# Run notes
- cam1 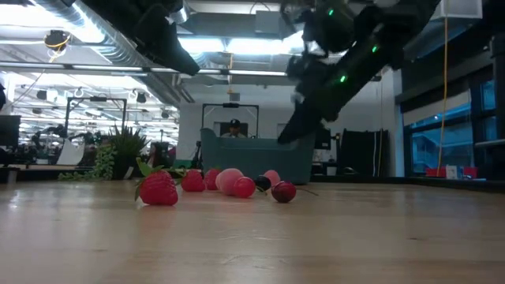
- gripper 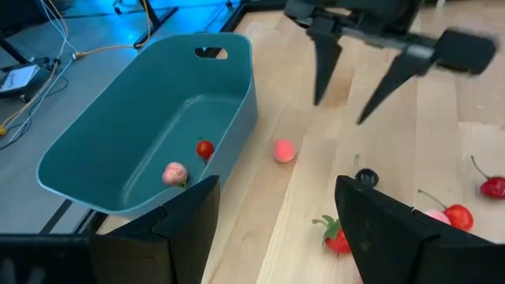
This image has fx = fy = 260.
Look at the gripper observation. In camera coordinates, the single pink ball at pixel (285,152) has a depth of 0.341 meters.
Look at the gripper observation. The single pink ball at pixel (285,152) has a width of 0.031 meters.
